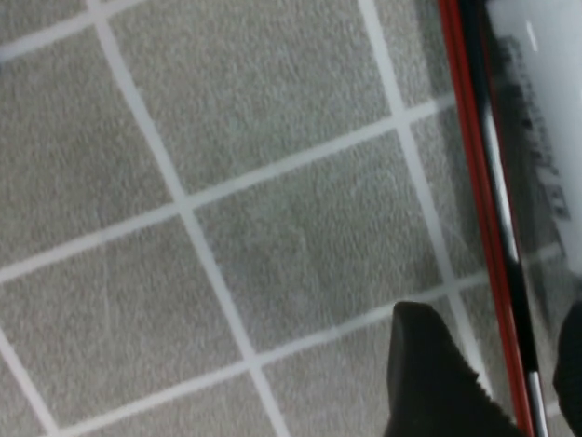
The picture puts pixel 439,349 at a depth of 9.3 cm.
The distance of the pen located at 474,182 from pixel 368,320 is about 3.8 cm.
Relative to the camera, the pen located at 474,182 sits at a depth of 11.8 cm.
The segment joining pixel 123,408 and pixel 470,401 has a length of 8.2 cm.
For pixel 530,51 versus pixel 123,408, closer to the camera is pixel 530,51.
